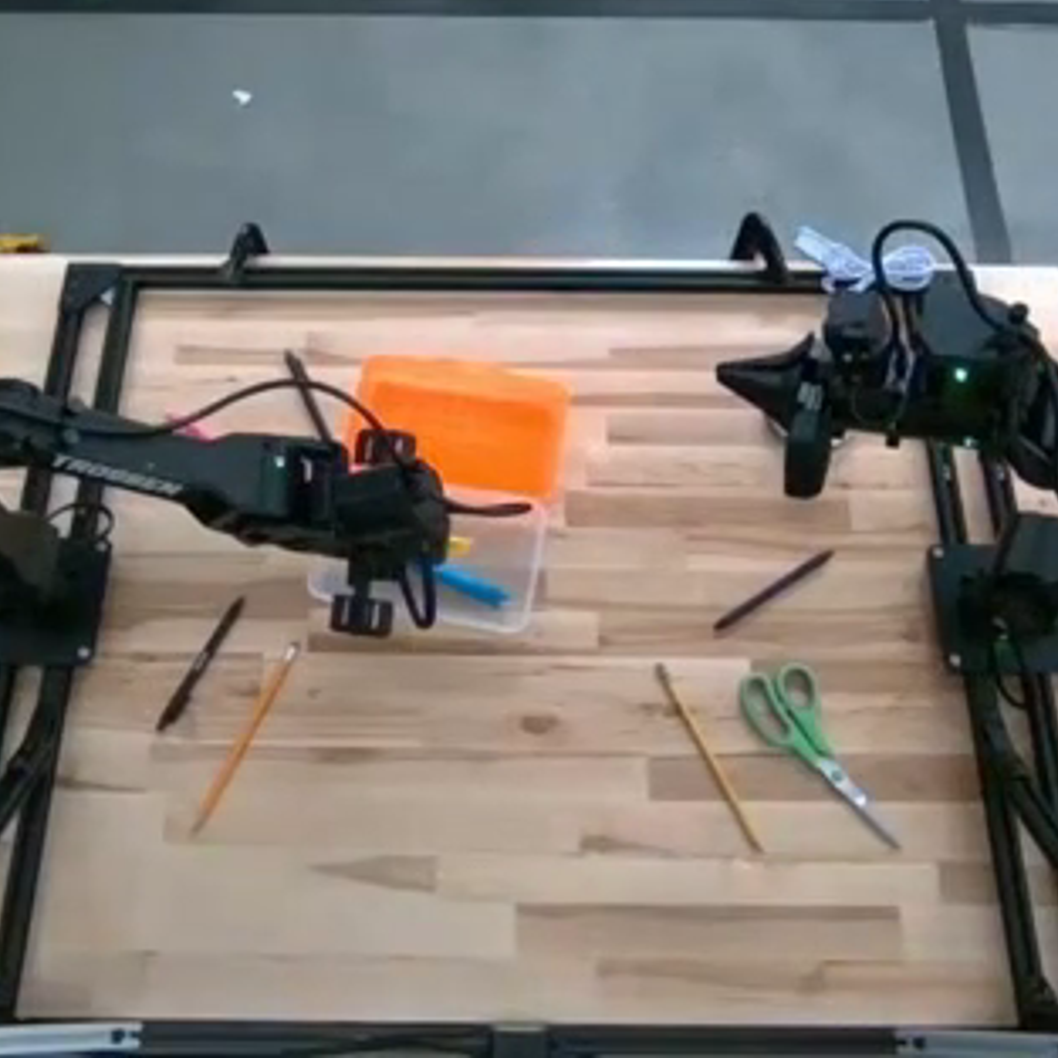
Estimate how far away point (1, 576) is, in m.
0.883
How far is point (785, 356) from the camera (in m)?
0.845
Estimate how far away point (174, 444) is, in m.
0.750
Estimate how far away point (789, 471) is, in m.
0.783
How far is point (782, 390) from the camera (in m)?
0.837
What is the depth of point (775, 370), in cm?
85.0
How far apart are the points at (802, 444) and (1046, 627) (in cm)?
34.6
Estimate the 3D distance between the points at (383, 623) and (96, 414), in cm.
32.0
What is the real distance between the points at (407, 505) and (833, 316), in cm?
34.0
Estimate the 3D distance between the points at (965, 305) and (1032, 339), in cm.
4.8
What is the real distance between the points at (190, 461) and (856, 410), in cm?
48.7
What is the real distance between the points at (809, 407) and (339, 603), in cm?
42.9
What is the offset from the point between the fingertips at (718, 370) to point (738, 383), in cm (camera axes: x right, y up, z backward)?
1.4, -1.2, 1.2
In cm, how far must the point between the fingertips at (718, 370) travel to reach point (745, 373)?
2.8
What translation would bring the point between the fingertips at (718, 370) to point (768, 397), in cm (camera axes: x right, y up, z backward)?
3.6, -2.3, 2.0
